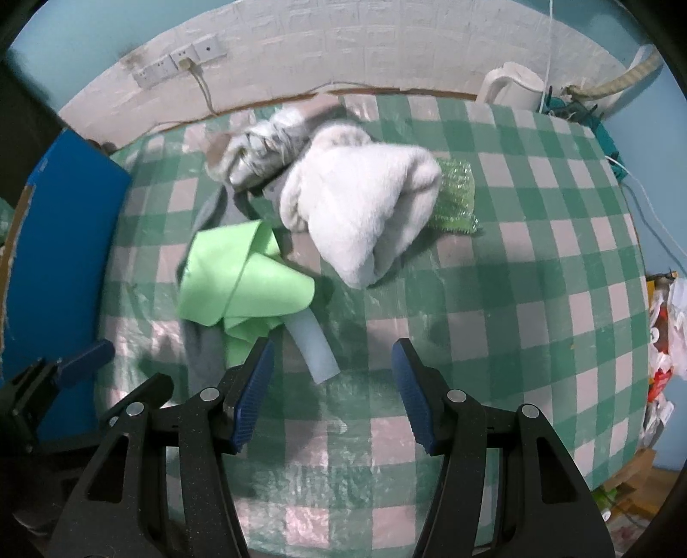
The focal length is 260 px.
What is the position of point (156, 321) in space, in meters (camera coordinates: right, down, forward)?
(-0.154, 0.038, 0.192)

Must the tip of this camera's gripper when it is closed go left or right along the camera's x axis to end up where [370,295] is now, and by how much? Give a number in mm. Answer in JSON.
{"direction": "right", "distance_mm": 26}

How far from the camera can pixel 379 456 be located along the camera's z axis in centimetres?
15.1

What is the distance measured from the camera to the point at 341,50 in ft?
1.733

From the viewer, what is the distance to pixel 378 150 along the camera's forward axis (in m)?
0.118

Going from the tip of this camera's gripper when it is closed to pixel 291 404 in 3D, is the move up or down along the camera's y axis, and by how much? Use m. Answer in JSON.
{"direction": "down", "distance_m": 0.053}

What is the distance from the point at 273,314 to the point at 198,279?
0.193 ft

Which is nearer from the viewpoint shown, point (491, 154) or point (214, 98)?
point (491, 154)

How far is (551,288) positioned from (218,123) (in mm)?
352

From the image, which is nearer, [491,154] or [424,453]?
[424,453]

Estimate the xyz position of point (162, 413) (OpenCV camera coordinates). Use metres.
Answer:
(-0.057, 0.046, 0.067)

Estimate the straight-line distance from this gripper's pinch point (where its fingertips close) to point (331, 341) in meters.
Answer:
0.055

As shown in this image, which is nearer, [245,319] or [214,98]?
[245,319]

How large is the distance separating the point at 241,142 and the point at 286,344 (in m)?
0.155

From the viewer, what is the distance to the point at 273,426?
0.166m

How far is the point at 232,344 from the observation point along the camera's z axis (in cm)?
17.5

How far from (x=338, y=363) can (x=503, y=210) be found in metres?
0.185

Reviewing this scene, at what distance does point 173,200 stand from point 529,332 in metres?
0.338

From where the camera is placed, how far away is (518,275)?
0.577 feet

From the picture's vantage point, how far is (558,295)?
164 millimetres

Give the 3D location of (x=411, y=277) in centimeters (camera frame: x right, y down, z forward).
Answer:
(5.8, 0.0, 18.9)

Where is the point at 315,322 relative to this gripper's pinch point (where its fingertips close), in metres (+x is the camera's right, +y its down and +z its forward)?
(-0.013, -0.005, 0.056)

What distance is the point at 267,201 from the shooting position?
21.5 cm

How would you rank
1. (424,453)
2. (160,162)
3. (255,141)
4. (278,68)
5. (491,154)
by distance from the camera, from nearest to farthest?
(424,453) → (255,141) → (491,154) → (160,162) → (278,68)

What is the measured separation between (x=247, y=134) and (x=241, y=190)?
0.046 meters

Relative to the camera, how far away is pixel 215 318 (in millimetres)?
166

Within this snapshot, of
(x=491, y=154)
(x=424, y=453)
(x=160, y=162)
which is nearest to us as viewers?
(x=424, y=453)
